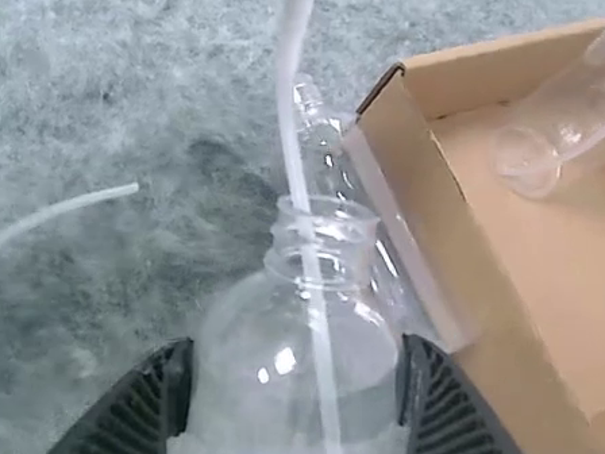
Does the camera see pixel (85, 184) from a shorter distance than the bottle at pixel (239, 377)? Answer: No
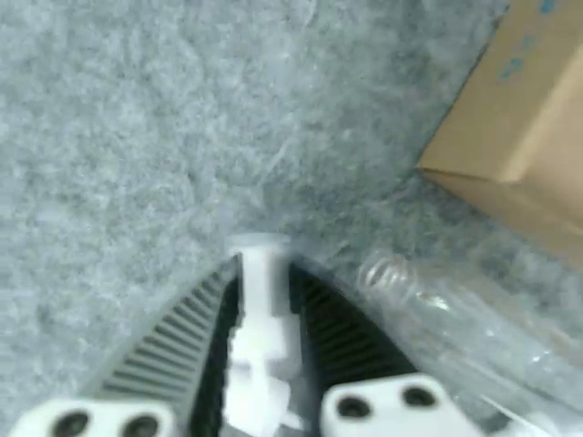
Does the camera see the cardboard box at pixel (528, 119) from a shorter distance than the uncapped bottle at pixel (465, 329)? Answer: Yes
